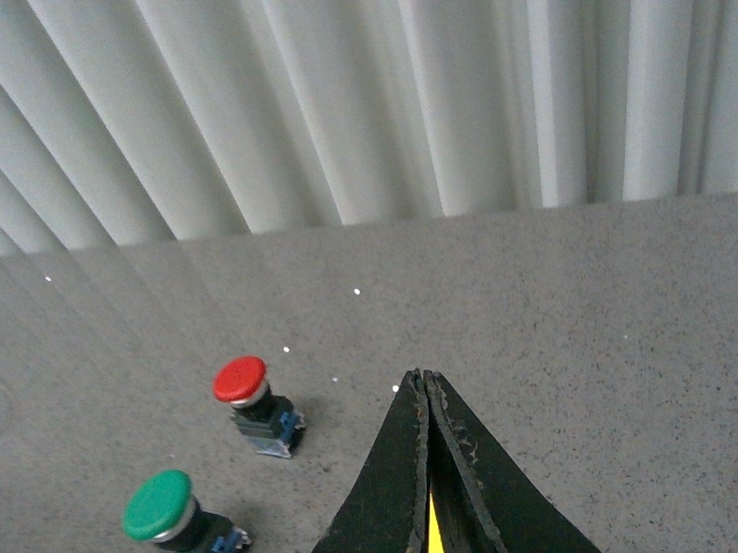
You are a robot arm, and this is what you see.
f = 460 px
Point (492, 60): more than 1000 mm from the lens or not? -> no
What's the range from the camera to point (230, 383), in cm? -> 30.6 cm
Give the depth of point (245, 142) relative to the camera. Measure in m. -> 0.597 m
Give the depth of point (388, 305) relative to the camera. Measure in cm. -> 45.3 cm
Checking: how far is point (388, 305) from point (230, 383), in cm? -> 19.0 cm
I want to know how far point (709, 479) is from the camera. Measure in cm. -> 24.8 cm
